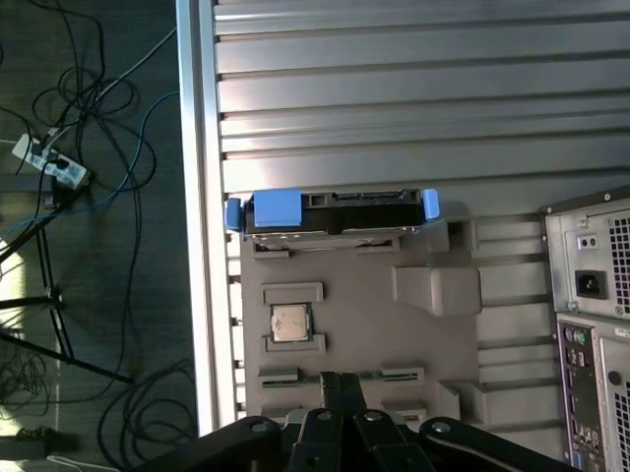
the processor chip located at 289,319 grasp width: 3 cm
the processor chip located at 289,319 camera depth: 35 cm
